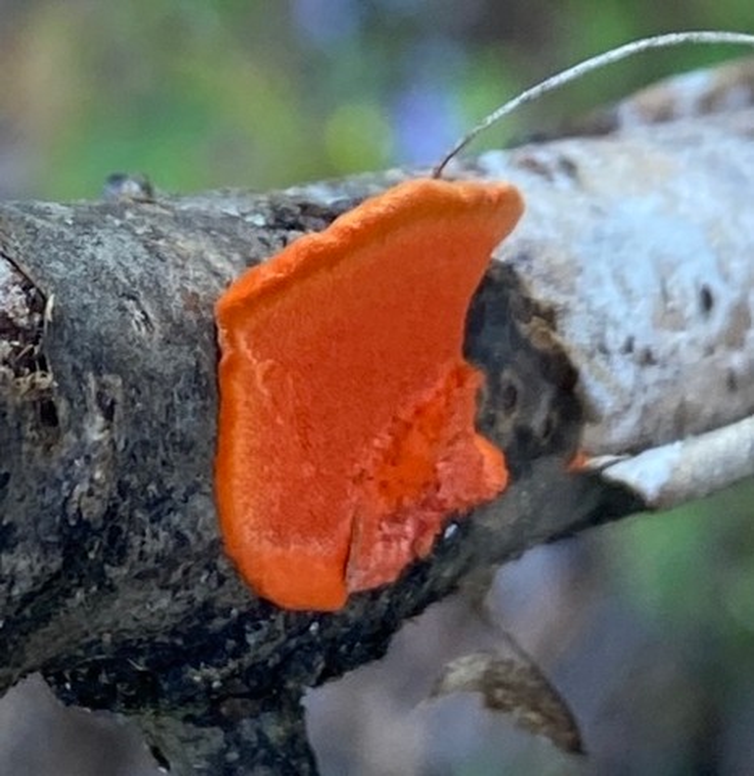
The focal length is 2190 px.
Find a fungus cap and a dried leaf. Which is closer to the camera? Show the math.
Fungus cap: pixel (355, 393), depth ≈ 20.8 cm
Dried leaf: pixel (515, 694), depth ≈ 25.9 cm
Comparison: 20.8 < 25.9
Closer: fungus cap
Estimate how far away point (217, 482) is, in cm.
20.3
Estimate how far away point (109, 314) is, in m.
0.198
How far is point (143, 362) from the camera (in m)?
0.199
